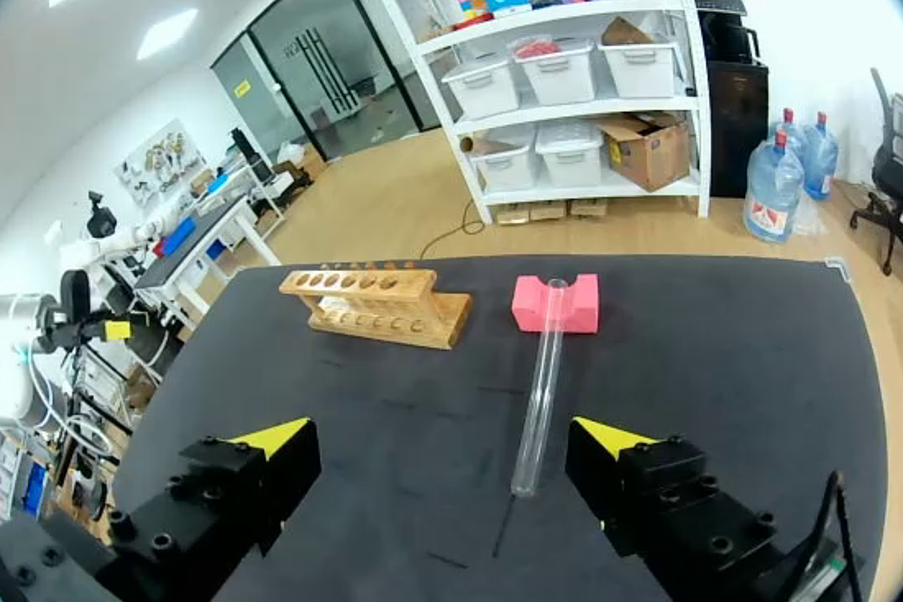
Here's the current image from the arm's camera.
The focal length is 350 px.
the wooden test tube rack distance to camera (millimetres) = 392
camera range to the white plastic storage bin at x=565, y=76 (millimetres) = 1076
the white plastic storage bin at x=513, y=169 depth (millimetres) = 1549
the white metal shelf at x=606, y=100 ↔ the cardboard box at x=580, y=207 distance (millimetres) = 572
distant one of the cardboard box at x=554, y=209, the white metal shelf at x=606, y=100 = cardboard box
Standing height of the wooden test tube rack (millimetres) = 86
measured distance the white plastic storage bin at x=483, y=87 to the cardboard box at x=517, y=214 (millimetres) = 695
